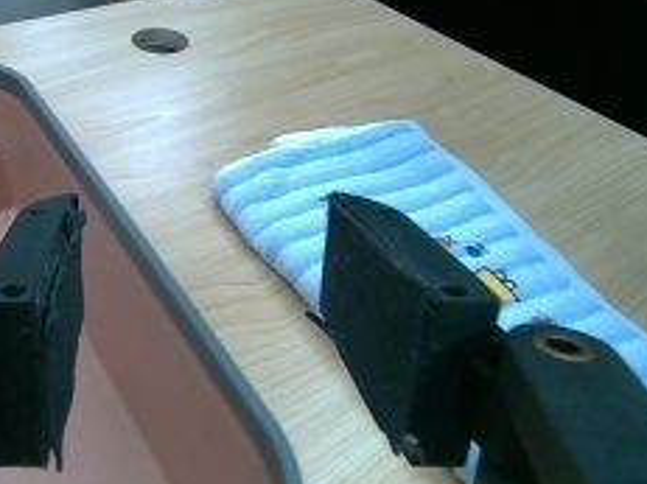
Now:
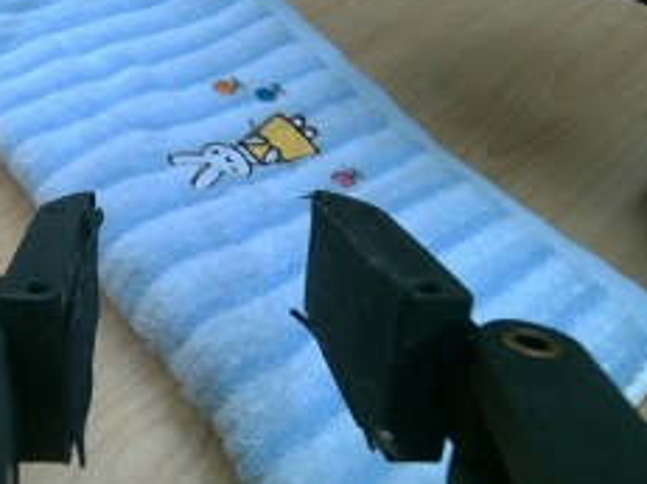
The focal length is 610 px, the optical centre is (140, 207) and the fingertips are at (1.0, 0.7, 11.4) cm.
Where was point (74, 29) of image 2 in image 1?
[326, 184]
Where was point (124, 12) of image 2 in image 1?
[359, 174]
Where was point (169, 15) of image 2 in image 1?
[391, 180]
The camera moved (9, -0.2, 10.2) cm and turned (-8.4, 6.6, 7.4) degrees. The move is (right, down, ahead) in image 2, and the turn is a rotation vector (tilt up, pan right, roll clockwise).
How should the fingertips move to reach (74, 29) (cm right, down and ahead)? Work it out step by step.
In image 1: (326, 184)
Lens distortion: small
Corrected for the turn = (326, 184) rotated by (8.4, -6.6, -7.4) degrees = (244, 76)
Disparity in x = 244 - 74 = 170 px
Pixels from centre = 244 - 140 = 104 px
Depth = (focal length * move right - pixels from centre * move ahead) / disparity = (610 * 9 - 104 * 10.2) / 170 = (5490 - 1060.8) / 170 = 4429.2 / 170 = 26.1 cm
Right of the camera = (x - centre x) * depth / focal length = (74 - 140) * 26.1 / 610 = -2.8 cm
Down from the camera = (y - centre y) * depth / focal length = (29 - 207) * 26.1 / 610 = -7.6 cm
Offset = (right, down, depth) - fingertips = (-2.8, -7.6, 26.1) - (1.0, 0.7, 11.4) = (-3.8, -8.3, 14.7) cm
Would closing now pinch that exact spot? no
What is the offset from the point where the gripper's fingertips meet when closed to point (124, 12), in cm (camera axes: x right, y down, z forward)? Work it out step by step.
In image 1: (359, 174)
Lens distortion: small
Corrected for the turn = (359, 174) rotated by (8.4, -6.6, -7.4) degrees = (275, 62)
Disparity in x = 275 - 124 = 151 px
Pixels from centre = 275 - 140 = 135 px
Depth = (focal length * move right - pixels from centre * move ahead) / disparity = (610 * 9 - 135 * 10.2) / 151 = (5490 - 1377) / 151 = 4113 / 151 = 27.2 cm
Right of the camera = (x - centre x) * depth / focal length = (124 - 140) * 27.2 / 610 = -0.7 cm
Down from the camera = (y - centre y) * depth / focal length = (12 - 207) * 27.2 / 610 = -8.7 cm
Offset = (right, down, depth) - fingertips = (-0.7, -8.7, 27.2) - (1.0, 0.7, 11.4) = (-1.7, -9.4, 15.8) cm
Would closing now pinch that exact spot? no
